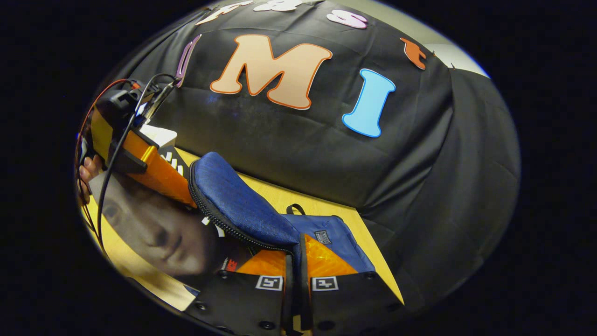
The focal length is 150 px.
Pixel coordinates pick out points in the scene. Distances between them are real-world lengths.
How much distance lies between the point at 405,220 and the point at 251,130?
0.95 meters

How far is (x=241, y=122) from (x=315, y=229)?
18.89 inches

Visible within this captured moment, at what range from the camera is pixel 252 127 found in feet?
1.70

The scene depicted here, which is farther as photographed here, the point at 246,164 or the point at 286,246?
the point at 246,164

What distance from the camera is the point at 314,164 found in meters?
0.58

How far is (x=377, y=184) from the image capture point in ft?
2.03

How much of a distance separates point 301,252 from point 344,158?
1.659 ft

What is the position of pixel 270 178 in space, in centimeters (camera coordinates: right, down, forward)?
(-12.1, 2.8, 61.1)

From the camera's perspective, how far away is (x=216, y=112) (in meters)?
0.48

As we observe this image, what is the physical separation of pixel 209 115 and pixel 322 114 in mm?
444

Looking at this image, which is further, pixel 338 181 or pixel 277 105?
pixel 338 181

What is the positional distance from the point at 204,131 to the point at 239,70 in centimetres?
31.9

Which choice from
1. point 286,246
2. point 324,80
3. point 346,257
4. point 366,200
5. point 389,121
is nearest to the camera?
point 286,246

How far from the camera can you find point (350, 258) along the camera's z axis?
259 mm

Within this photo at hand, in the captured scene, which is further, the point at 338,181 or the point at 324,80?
the point at 338,181

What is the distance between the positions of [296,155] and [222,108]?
0.36m

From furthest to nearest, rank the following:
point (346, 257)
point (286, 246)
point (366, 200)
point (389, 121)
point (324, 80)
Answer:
point (366, 200), point (389, 121), point (324, 80), point (346, 257), point (286, 246)

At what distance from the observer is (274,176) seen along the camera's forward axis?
1.990 feet

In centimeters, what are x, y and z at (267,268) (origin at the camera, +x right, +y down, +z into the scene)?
(-2.2, 7.4, 8.1)

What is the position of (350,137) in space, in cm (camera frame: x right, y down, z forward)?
(19.2, -14.5, 52.6)

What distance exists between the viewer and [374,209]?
679 millimetres

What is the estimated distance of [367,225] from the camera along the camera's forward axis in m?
0.71

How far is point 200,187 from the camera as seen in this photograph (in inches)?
3.97
